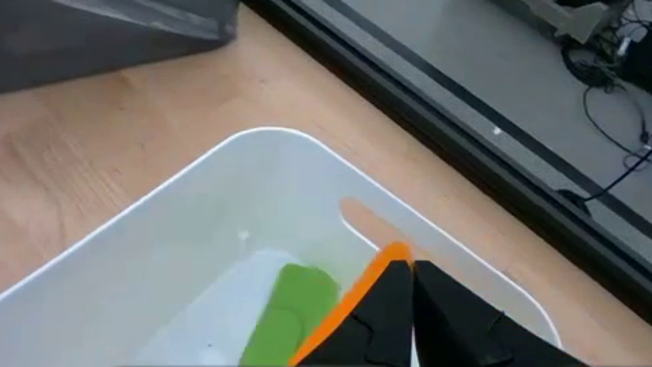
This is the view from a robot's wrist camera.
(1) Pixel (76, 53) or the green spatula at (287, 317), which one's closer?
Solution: the green spatula at (287, 317)
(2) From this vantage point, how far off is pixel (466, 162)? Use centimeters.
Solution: around 27.1 cm
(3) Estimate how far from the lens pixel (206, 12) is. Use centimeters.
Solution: around 29.1 cm
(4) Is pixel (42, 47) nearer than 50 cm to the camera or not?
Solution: yes
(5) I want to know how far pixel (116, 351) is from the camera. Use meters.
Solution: around 0.182 m
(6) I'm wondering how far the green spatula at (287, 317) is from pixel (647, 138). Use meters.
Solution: around 1.991 m
